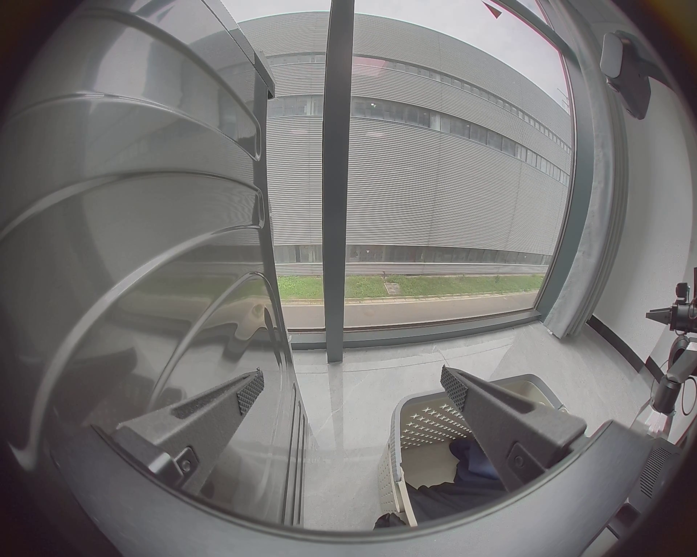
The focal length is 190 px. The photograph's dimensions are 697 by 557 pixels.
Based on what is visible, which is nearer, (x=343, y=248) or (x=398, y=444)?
(x=398, y=444)

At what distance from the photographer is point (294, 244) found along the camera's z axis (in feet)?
2.156

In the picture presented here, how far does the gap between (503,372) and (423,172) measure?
936mm

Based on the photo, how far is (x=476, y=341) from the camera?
2.828ft

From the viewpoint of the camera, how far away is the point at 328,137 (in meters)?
0.420

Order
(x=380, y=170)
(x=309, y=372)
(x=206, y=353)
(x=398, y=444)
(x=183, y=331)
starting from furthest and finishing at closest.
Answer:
1. (x=309, y=372)
2. (x=380, y=170)
3. (x=398, y=444)
4. (x=206, y=353)
5. (x=183, y=331)

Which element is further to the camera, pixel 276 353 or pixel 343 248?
pixel 343 248

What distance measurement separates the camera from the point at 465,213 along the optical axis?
700 millimetres

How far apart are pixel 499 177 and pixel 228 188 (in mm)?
995

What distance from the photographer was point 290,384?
1.139 ft

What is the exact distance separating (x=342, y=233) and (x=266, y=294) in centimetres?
34.0

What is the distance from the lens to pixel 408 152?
0.581 metres

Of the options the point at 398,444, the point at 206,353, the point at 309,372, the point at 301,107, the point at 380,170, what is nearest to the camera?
the point at 206,353

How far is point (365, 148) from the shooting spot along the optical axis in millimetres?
567

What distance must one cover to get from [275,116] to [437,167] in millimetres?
594

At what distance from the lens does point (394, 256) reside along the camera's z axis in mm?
755

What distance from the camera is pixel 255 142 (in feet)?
0.582

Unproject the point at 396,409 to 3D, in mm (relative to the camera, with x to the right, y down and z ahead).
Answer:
(81, 216, 266)

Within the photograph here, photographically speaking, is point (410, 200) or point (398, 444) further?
point (410, 200)

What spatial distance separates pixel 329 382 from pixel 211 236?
0.705 metres

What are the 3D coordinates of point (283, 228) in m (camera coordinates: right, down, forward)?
(-0.224, -0.174, 0.627)

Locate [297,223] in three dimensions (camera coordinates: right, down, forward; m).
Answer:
(-0.172, -0.187, 0.620)

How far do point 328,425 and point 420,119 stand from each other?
1.101m
